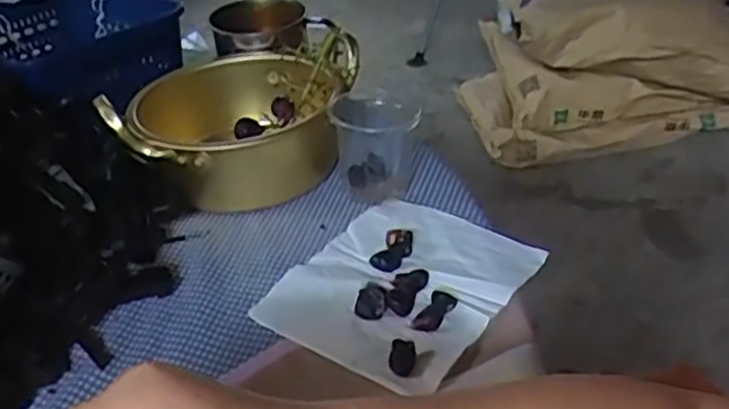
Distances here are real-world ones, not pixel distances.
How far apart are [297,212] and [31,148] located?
197 millimetres

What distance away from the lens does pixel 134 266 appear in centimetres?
52.8

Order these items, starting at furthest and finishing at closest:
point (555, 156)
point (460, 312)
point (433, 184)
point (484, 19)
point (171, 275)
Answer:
point (484, 19)
point (555, 156)
point (433, 184)
point (171, 275)
point (460, 312)

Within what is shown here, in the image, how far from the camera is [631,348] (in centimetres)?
148.5

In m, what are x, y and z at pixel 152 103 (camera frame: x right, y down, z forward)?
(-0.176, -0.084, 0.615)

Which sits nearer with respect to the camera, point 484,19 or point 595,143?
point 595,143

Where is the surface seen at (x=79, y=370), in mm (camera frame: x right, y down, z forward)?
(-177, 103, 462)

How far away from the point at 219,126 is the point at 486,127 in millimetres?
1681

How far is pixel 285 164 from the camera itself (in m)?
0.61

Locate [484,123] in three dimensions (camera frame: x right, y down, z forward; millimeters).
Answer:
(374, -254, 2315)

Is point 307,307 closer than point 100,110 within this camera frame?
Yes

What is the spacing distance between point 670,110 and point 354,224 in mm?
2061

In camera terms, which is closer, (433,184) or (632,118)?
(433,184)

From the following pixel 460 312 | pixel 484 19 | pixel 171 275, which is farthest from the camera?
pixel 484 19

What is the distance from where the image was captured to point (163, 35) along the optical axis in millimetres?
754

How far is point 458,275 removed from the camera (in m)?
0.50

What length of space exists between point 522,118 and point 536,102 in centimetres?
8.5

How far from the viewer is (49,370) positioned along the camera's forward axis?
458 millimetres

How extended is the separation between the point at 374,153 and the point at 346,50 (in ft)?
0.33

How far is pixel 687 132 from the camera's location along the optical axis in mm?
2322

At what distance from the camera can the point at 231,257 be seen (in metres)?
0.54

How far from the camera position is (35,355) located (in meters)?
0.46

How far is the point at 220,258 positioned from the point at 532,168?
1.70 metres
